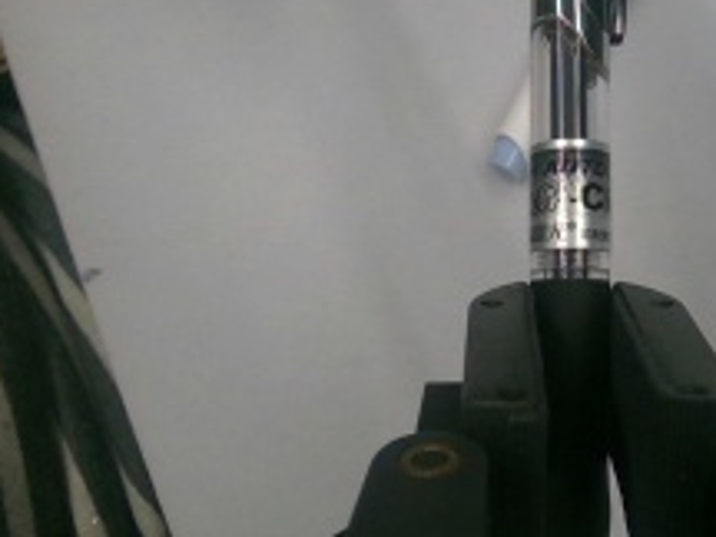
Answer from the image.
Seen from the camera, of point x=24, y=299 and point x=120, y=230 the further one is point x=24, y=299.
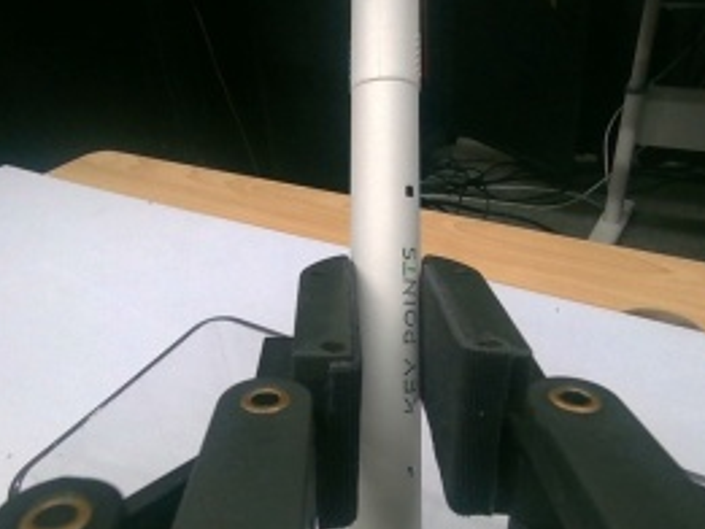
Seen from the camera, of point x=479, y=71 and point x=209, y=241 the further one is point x=479, y=71.
